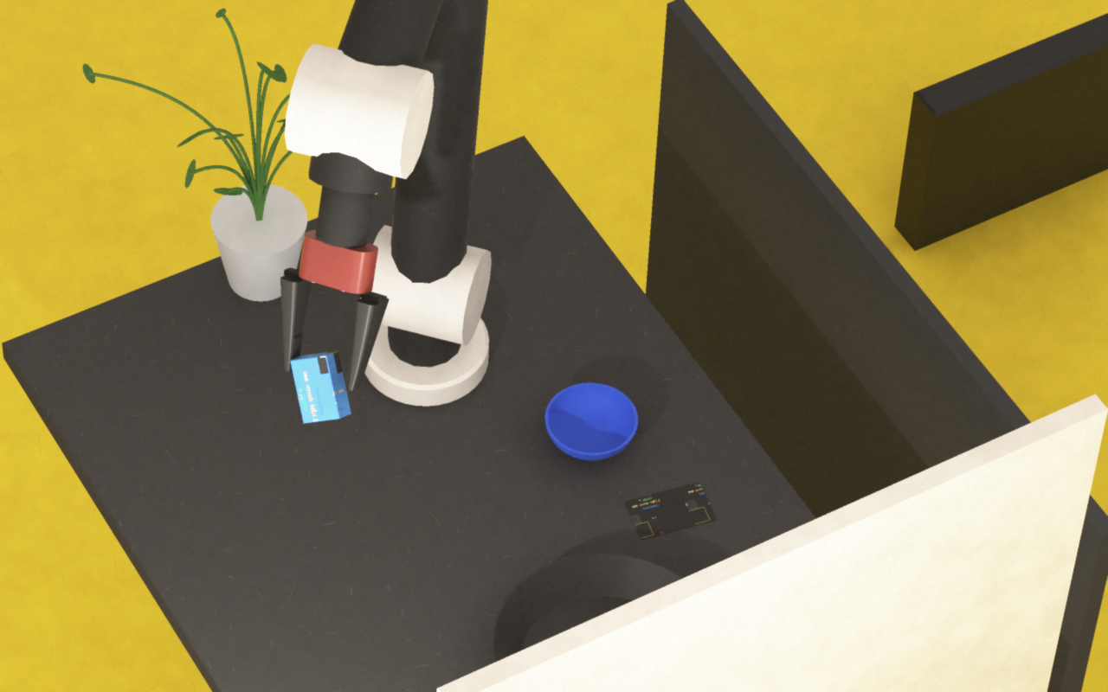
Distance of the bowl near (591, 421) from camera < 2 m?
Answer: nope
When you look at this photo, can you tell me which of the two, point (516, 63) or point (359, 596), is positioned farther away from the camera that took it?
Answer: point (516, 63)
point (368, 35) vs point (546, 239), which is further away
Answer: point (546, 239)
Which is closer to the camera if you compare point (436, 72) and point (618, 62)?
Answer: point (436, 72)
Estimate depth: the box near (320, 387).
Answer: 3.93 m
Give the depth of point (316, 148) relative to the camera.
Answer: 3.84 m
